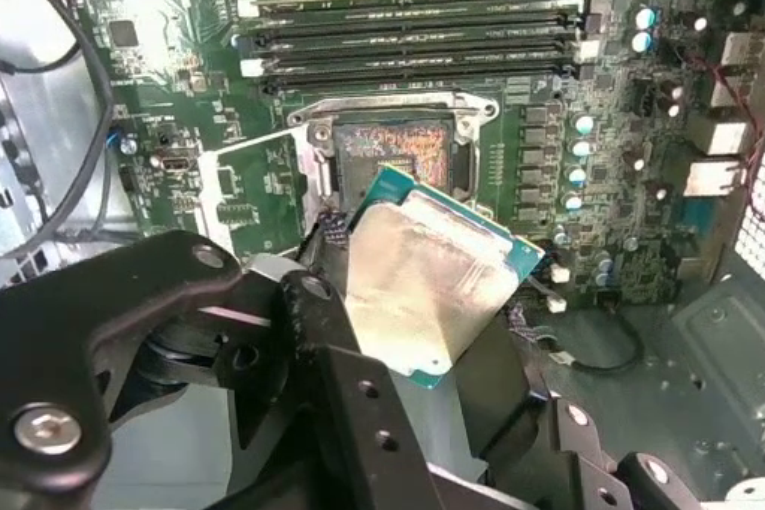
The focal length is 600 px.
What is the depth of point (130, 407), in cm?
9.4
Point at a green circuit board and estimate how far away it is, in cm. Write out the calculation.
Location: (220, 57)
Opposite edges: (120, 138), (691, 138)
Size in the image = 691 - 120 = 571 px
Physical size: about 28.2 cm
Distance = focal length * physical size / size in the image = 600 * 28.2 / 571 = 29.6 cm
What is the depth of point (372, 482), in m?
0.070
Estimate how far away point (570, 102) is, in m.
0.283
